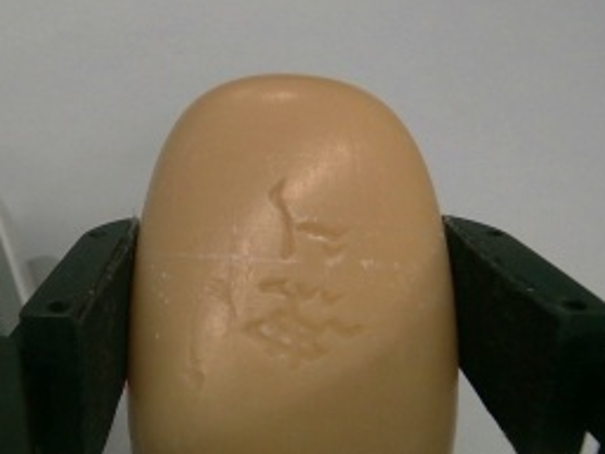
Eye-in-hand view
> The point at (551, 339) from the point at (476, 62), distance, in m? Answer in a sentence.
Going straight from the point at (551, 339) to the point at (476, 62) covers 0.252 m.
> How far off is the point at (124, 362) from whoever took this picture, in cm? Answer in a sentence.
From the lens, the point at (124, 362) is about 8.1 cm away.
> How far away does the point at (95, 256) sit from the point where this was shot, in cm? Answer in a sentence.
Looking through the camera, the point at (95, 256) is about 7.9 cm away.
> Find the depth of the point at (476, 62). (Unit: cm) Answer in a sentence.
From the viewpoint of this photo, the point at (476, 62) is 29.3 cm away.
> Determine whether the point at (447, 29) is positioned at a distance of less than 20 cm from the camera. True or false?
False.
